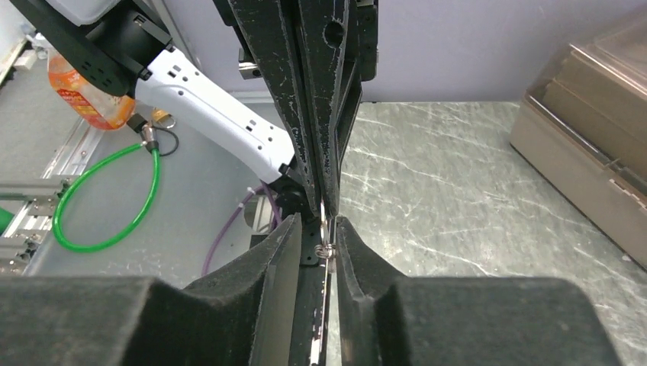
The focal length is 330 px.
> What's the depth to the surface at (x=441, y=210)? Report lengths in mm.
The surface at (x=441, y=210) sits about 547 millimetres away.
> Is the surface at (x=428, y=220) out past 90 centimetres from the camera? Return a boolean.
false
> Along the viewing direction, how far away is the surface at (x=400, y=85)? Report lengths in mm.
The camera is 693 millimetres from the surface at (x=400, y=85).
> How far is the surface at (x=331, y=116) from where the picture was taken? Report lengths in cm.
The camera is 14.0 centimetres from the surface at (x=331, y=116).
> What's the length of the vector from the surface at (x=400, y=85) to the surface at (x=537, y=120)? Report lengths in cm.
About 27.3 centimetres.
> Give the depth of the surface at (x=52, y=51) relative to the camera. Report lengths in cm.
I'd say 58.7 centimetres.
